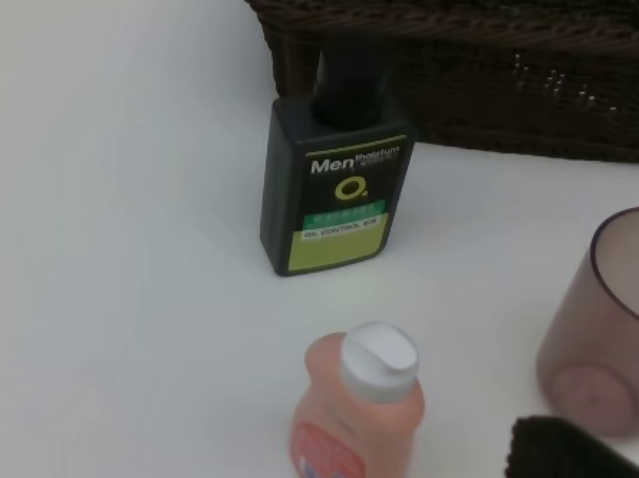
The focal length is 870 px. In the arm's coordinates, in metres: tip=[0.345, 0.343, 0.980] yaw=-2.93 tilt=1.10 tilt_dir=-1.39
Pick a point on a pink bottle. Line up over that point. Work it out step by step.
Pink bottle: pixel (358, 428)
Where the gripper would land: below the picture
Offset right in the picture ≈ 0.072 m
Offset up in the picture ≈ 0.104 m
Picture right, in the arm's axes = (cos(yaw), sin(yaw)) = (cos(-2.93), sin(-2.93)) = (-0.978, -0.210)
Picture up, in the arm's axes = (-sin(yaw), cos(yaw)) = (0.210, -0.978)
Move = offset right · picture right + offset up · picture up = 0.072 · (-0.978, -0.210) + 0.104 · (0.210, -0.978) = (-0.049, -0.117) m
New position = tip + move = (0.345, 0.343) + (-0.049, -0.117) = (0.296, 0.226) m
Distance to move = √((-0.049)² + (-0.117)²) = 0.127 m
Lined up before moving (within 0.02 m)? 0.127 ≥ 0.02, so no
